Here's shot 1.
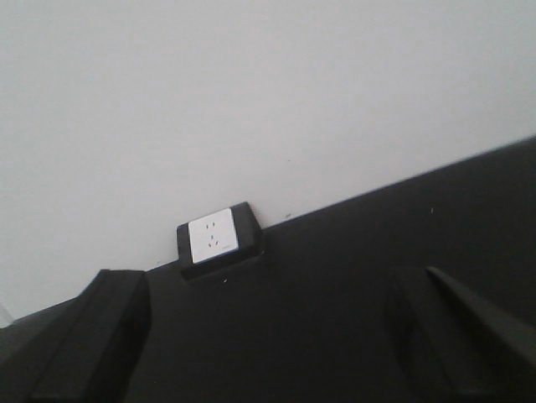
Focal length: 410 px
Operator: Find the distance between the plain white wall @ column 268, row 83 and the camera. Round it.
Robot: 67 cm from the camera.
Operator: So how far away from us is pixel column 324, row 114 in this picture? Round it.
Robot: Its depth is about 68 cm.
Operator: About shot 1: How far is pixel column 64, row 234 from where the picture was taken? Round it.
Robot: Approximately 78 cm.
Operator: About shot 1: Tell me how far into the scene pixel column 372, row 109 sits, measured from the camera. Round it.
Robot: Depth: 68 cm.
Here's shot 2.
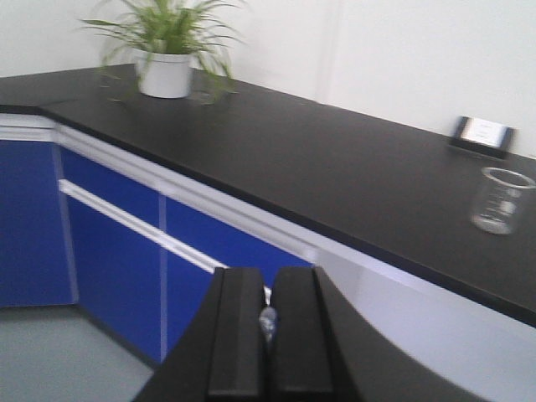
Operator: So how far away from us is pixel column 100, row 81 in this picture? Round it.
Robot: 130 cm or so.
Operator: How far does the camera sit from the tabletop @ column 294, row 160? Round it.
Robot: The tabletop @ column 294, row 160 sits about 90 cm away.
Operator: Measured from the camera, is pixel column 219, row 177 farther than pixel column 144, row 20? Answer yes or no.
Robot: no
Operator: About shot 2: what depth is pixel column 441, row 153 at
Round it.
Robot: 105 cm or so.
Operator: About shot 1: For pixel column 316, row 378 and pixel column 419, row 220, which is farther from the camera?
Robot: That's pixel column 419, row 220.
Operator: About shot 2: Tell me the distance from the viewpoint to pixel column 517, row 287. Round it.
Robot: Pixel column 517, row 287 sits about 57 cm away.
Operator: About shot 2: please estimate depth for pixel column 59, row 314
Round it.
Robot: It's 135 cm away.
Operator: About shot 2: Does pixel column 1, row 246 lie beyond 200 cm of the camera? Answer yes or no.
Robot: no
